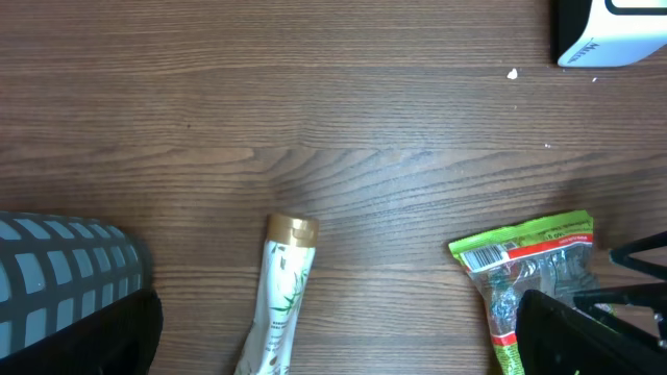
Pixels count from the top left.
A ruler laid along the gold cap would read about 4.5 centimeters.
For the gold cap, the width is 2.5 centimeters.
